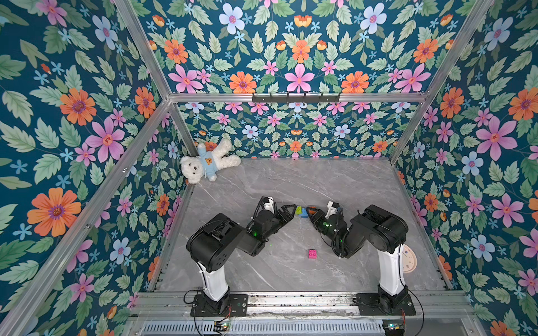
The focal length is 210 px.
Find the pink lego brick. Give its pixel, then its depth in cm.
(313, 253), 85.7 cm
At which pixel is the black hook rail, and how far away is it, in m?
(305, 99), 0.929 m
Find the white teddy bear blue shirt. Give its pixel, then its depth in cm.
(206, 164), 109.9 cm
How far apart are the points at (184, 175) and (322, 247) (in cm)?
78.4
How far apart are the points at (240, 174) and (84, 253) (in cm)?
69.5
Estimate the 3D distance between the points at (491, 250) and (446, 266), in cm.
22.8
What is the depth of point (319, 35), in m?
0.766
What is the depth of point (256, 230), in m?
0.748
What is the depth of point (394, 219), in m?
0.571
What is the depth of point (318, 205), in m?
1.035
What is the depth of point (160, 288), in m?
0.798
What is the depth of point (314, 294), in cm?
78.4
